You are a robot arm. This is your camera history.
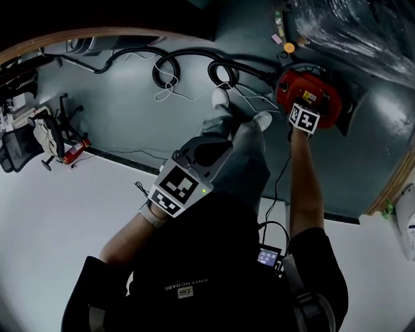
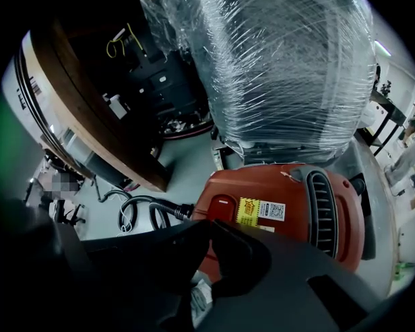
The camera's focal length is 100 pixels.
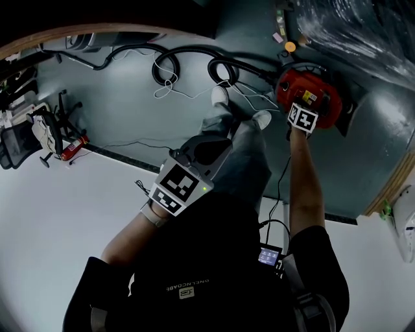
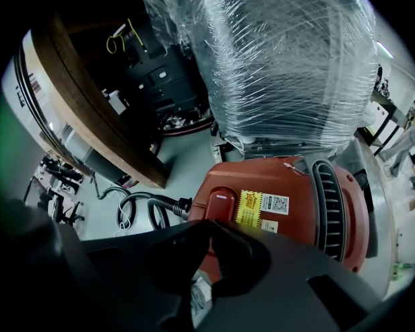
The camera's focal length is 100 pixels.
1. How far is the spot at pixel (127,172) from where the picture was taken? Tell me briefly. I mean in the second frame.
Its depth is about 500 millimetres.
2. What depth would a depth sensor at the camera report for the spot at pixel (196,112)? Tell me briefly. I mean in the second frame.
The spot at pixel (196,112) sits about 863 millimetres away.
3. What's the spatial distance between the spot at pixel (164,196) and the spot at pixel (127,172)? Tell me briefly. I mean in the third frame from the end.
Approximately 323 millimetres.
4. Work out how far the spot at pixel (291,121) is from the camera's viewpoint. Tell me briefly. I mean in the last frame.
239 millimetres or so.
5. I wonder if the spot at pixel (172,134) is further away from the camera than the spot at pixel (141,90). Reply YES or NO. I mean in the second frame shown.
YES
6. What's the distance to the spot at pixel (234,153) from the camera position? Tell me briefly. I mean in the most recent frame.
About 718 millimetres.
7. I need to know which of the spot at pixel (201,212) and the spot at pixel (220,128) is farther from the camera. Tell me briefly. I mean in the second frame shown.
It would be the spot at pixel (220,128).
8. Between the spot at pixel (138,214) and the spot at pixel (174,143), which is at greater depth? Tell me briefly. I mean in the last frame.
It would be the spot at pixel (174,143).
